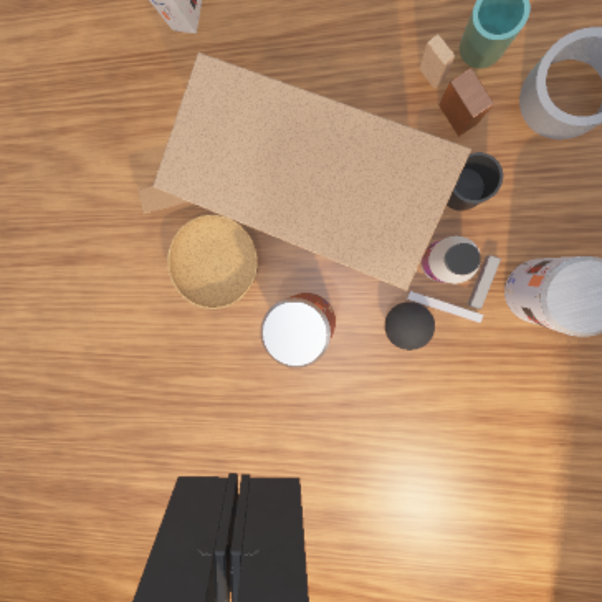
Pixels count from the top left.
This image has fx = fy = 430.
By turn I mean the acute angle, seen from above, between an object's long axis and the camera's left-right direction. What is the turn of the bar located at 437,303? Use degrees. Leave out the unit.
18
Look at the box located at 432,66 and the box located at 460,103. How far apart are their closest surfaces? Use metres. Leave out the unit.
0.019
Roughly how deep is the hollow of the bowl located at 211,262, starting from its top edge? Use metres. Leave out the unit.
0.027
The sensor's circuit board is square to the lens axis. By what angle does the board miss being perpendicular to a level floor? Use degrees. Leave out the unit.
81
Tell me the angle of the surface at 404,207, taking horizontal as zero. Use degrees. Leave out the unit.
0
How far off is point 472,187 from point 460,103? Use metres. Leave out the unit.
0.099
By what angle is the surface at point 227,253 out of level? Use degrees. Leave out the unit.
1
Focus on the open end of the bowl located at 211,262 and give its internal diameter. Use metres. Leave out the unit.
0.113
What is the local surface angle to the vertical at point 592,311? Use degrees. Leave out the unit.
90
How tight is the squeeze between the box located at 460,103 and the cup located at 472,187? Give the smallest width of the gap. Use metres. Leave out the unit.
0.033
